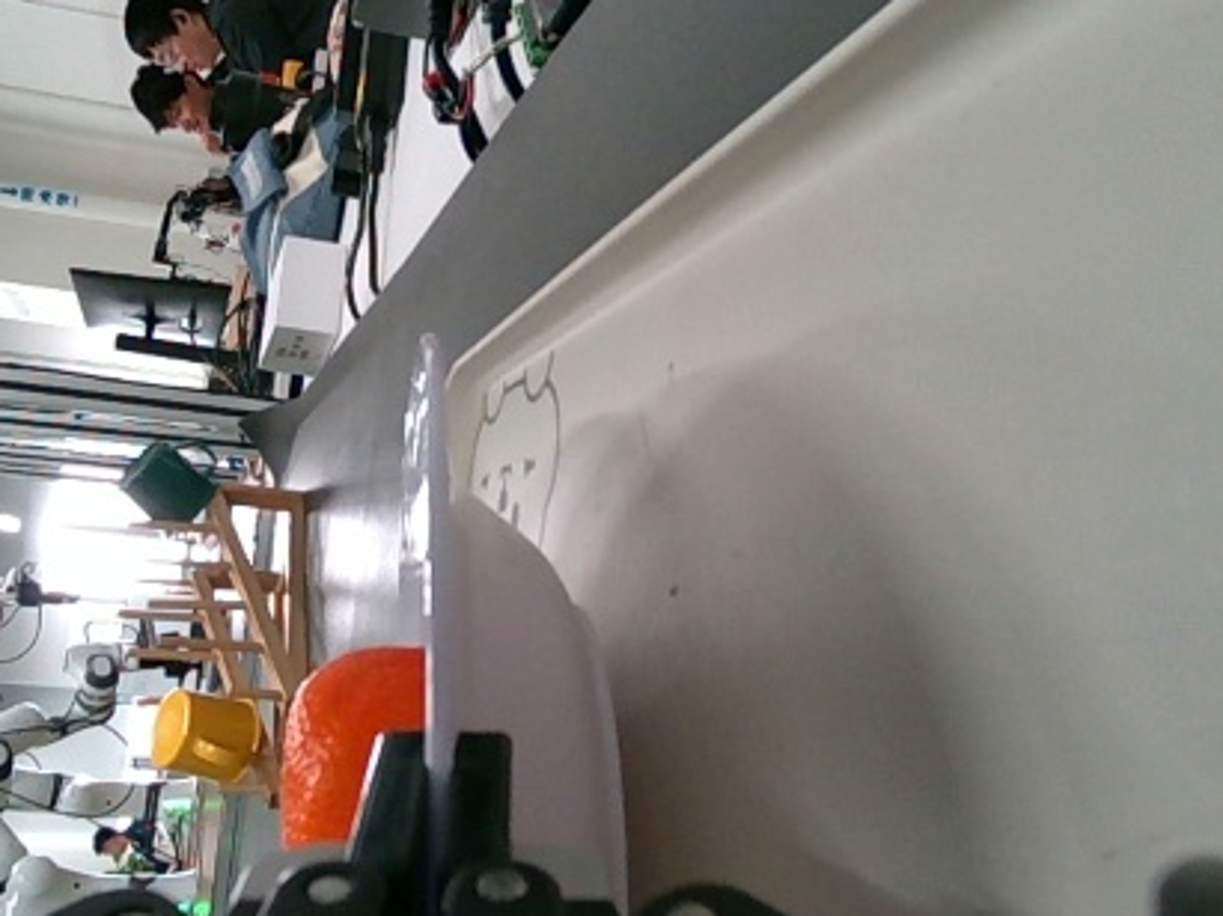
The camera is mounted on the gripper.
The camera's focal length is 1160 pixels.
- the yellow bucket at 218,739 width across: 3.3 inches
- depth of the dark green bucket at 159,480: 43.9 inches
